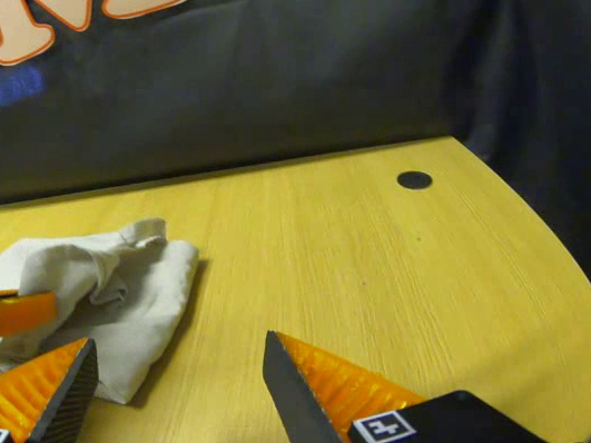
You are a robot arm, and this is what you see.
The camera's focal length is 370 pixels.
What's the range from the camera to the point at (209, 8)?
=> 44.2 cm
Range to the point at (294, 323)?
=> 34.4 cm
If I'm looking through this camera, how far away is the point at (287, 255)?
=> 43.4 cm
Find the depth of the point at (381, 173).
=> 57.3 cm
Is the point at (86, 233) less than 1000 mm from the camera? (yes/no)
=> yes
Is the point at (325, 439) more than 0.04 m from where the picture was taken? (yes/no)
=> yes
